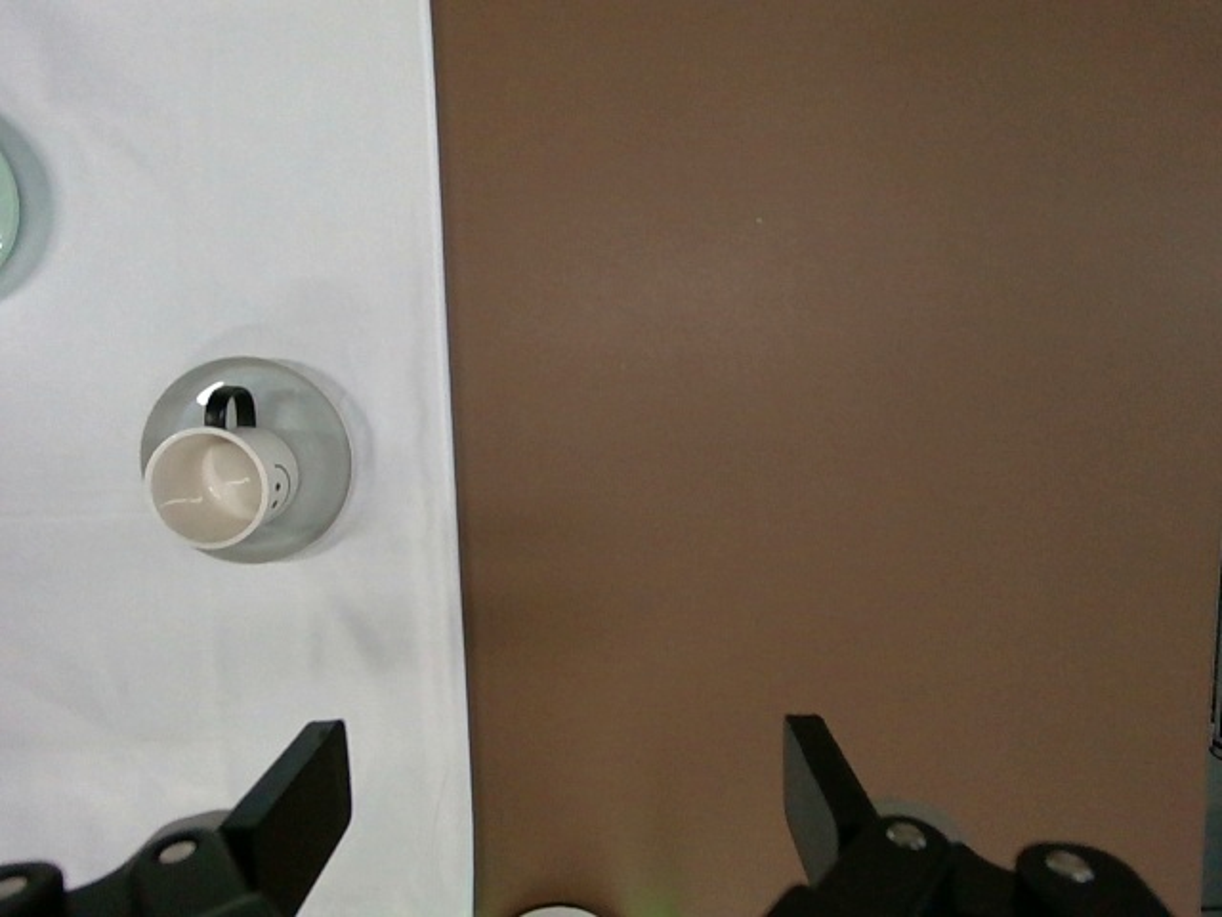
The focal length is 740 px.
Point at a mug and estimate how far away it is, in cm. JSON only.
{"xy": [218, 482], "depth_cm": 66.1}
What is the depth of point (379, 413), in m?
0.66
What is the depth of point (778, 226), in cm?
66.2
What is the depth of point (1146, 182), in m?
0.67
